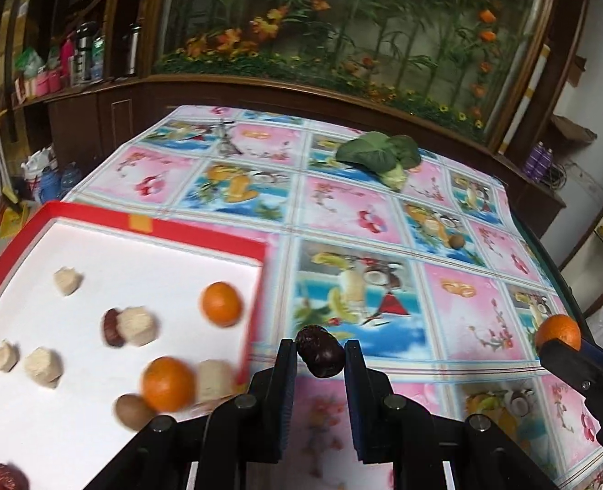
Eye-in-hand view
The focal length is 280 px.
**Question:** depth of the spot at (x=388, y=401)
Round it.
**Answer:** approximately 7 centimeters

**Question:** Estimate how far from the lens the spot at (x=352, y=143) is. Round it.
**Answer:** approximately 42 centimeters

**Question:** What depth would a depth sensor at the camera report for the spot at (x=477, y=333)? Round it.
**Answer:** approximately 23 centimeters

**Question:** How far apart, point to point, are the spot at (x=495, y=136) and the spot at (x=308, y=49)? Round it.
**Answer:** approximately 96 centimeters

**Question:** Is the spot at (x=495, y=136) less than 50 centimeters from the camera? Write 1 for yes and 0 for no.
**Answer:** 0

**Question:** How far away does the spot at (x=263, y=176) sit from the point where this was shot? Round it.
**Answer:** approximately 36 centimeters

